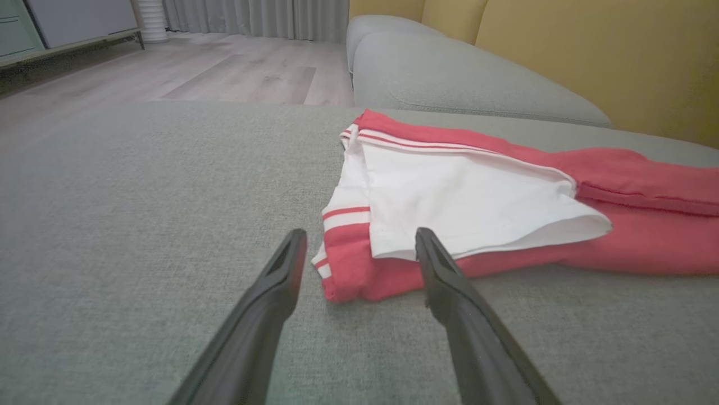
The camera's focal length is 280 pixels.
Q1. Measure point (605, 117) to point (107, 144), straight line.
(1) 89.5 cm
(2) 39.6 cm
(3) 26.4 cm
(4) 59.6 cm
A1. (1) 89.5 cm

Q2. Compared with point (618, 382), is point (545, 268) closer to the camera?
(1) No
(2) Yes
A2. (1) No

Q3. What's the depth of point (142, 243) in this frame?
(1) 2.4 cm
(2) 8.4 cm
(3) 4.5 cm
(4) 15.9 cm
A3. (4) 15.9 cm

